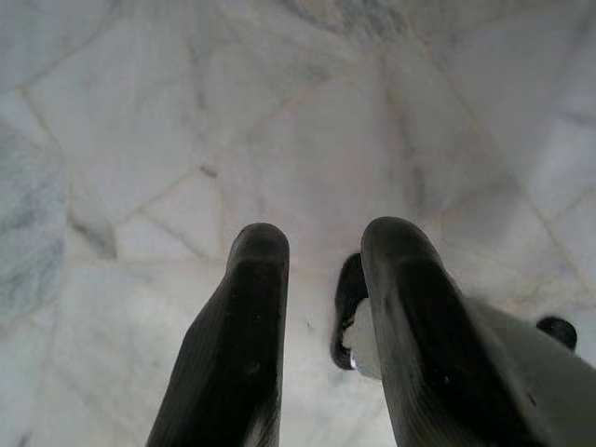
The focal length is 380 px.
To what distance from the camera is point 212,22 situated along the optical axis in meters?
0.683

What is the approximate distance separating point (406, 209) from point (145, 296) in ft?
1.608

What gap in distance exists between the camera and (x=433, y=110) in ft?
2.132

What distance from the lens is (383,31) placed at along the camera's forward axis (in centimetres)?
66.0

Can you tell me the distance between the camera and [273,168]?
0.662 metres

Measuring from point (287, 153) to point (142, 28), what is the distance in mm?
364

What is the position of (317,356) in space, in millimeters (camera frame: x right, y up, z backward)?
(28, -235, -654)

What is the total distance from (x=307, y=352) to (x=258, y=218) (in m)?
0.251

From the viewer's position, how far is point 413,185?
646 mm

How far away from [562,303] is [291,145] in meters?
0.536

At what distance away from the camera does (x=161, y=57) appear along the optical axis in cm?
68.8

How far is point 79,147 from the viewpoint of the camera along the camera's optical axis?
68.8 centimetres

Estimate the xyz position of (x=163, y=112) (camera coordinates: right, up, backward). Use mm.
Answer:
(-253, 202, -685)

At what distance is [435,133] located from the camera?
64.8 centimetres

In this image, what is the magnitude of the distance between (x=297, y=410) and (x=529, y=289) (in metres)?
0.452

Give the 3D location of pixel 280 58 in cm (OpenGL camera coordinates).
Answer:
(-3.7, 29.5, -67.1)

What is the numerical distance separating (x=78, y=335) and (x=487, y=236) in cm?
75.1

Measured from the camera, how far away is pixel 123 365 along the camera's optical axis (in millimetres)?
674
